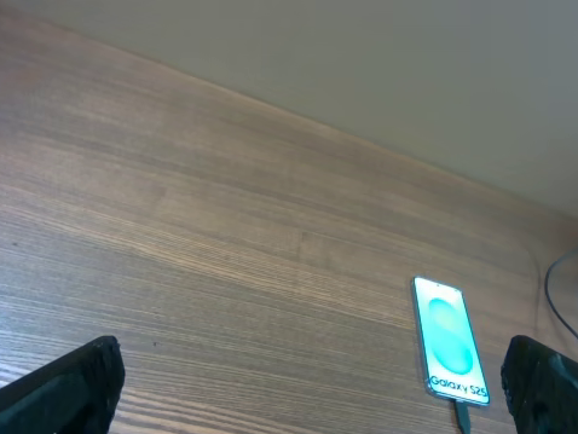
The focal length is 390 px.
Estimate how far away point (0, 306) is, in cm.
28.8
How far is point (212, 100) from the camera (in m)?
0.60
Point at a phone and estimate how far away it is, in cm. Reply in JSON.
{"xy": [456, 382], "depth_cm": 38.8}
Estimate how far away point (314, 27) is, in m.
0.58
